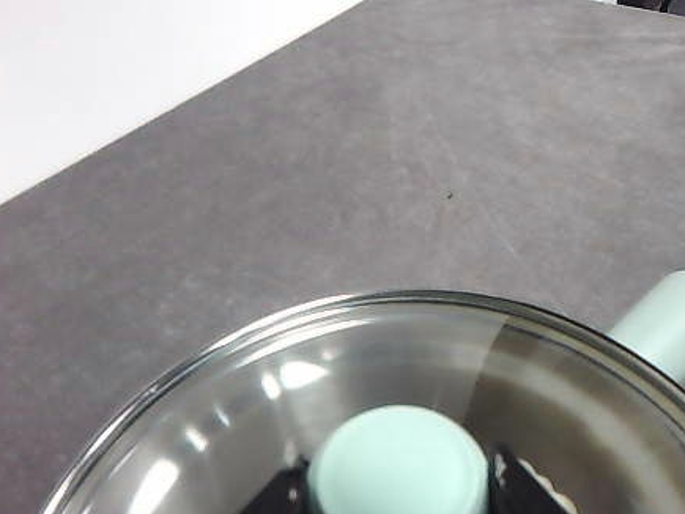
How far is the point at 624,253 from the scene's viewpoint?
445mm

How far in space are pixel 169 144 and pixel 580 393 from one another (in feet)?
1.634

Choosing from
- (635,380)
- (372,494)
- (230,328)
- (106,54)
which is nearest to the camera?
(372,494)

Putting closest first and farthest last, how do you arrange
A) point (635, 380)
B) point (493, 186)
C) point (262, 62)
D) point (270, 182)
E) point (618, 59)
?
point (635, 380), point (493, 186), point (270, 182), point (618, 59), point (262, 62)

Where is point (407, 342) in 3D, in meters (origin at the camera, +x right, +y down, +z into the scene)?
(0.017, 0.023, 0.189)

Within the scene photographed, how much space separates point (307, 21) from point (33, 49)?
0.959 feet

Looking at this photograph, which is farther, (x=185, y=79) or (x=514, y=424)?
(x=185, y=79)

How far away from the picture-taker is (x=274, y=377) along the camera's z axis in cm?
18.6

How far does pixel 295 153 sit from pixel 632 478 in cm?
45.0

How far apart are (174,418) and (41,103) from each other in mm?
464

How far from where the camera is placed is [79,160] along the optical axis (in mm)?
608

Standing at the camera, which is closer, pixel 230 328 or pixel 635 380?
pixel 635 380

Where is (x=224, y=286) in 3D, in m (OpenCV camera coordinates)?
(-0.075, 0.019, 0.466)

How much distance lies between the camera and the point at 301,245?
490mm

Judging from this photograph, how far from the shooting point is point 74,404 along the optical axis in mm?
403

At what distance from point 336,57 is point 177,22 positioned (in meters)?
0.150

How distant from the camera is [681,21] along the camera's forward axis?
0.687m

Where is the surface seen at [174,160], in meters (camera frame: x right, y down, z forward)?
(-0.134, -0.077, 0.594)

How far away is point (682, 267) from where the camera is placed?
1.405 ft

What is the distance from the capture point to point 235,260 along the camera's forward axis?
0.485 metres

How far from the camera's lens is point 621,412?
0.171 meters

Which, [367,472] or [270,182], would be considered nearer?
[367,472]

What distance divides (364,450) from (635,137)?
50.3 centimetres
